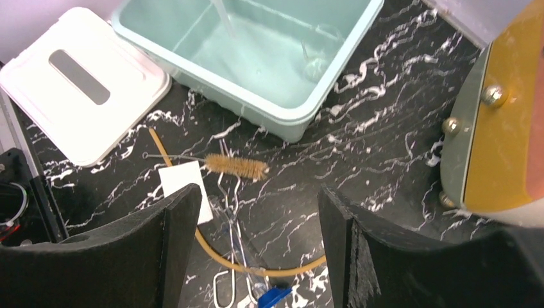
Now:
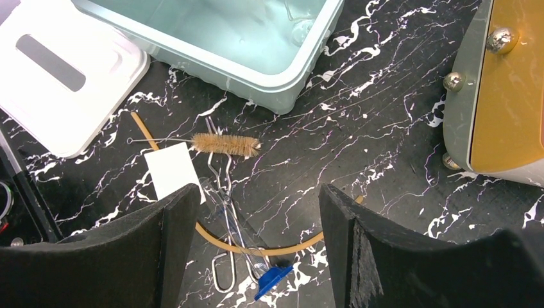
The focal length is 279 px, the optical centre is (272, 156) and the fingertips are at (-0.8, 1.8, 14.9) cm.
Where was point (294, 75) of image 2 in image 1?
[308, 110]
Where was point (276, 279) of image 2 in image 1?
[275, 300]
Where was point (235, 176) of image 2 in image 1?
[243, 196]
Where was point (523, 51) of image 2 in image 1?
[513, 105]
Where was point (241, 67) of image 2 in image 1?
[258, 98]
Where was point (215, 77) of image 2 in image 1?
[231, 103]
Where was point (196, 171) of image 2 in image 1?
[206, 188]
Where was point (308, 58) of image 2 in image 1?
[322, 96]
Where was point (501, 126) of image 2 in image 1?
[493, 170]
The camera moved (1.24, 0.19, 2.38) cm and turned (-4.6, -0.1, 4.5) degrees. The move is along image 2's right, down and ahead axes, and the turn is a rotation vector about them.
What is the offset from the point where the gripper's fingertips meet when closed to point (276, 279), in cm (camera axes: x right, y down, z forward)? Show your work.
Match in image 1: (275, 300)
Lens distortion: small
Corrected for the turn = (275, 300) rotated by (4.6, 0.1, -4.5) degrees = (285, 272)
Disparity in x = 285 - 276 = 9 px, too small to triangulate
Estimated depth ≈ 30.8 cm
Right of the camera = (x - centre x) * depth / focal length = (276 - 272) * 30.8 / 279 = 0.4 cm
Down from the camera = (y - centre y) * depth / focal length = (279 - 156) * 30.8 / 279 = 13.6 cm
Offset = (right, down, depth) - fingertips = (0.4, 13.6, 30.8) - (-0.8, 1.8, 14.9) = (1.2, 11.8, 15.9) cm
Between the fingers? no
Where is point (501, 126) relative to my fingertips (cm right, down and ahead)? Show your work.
Match in image 1: (493, 170)
Lens distortion: small
Corrected for the turn = (493, 170) rotated by (4.6, 0.1, -4.5) degrees = (494, 130)
Disparity in x = 494 - 501 = -7 px, too small to triangulate
Estimated depth ≈ 23.0 cm
Right of the camera ≈ 19.2 cm
Down from the camera ≈ -2.5 cm
Offset = (right, down, depth) - fingertips = (19.2, -2.5, 23.0) - (-0.8, 1.8, 14.9) = (20.0, -4.3, 8.1) cm
Between the fingers? no
